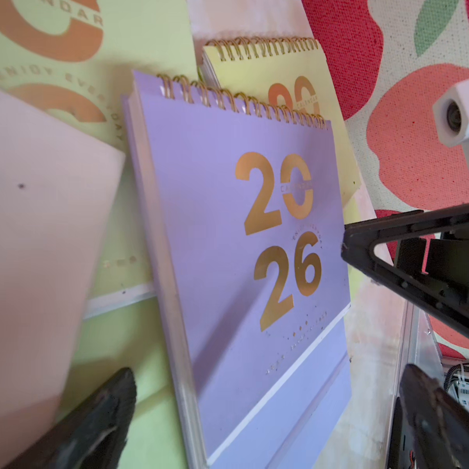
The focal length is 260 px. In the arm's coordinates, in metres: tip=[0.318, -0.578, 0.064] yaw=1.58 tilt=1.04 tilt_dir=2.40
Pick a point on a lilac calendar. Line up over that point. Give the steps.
Lilac calendar: at (235, 163)
Going straight down, the gripper lands at: (225, 367)
Offset right in the image ≈ -0.004 m
Offset up in the image ≈ 0.081 m
Image right, in the arm's axes = (cos(yaw), sin(yaw)) = (cos(1.58), sin(1.58)) = (-0.009, 1.000)
Image up, in the arm's axes = (-sin(yaw), cos(yaw)) = (-1.000, -0.009)
Move = offset right * image right + offset up * image up = -0.004 * (-0.009, 1.000) + 0.081 * (-1.000, -0.009) = (-0.081, -0.005) m
New position = tip + move = (0.318, -0.578) + (-0.081, -0.005) = (0.237, -0.583) m
Distance to move = sqrt((-0.081)^2 + (-0.005)^2) = 0.081 m
Already lined up (within 0.02 m)? 0.081 >= 0.02, so no
